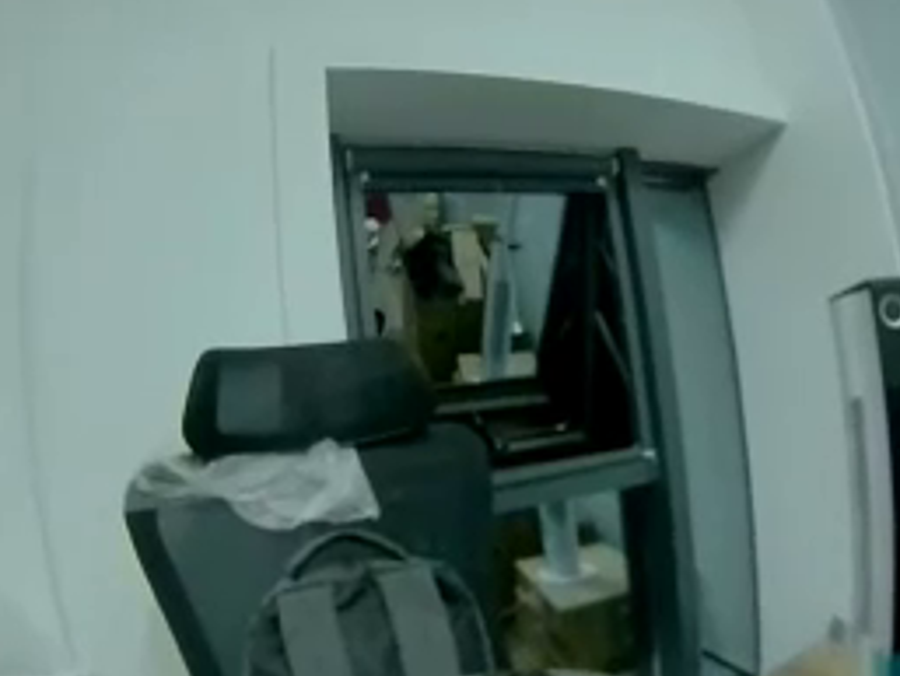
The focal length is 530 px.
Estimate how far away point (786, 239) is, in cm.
141.6
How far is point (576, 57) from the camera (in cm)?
111.2
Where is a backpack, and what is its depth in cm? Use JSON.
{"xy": [358, 621], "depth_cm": 58.0}
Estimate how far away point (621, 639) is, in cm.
194.7
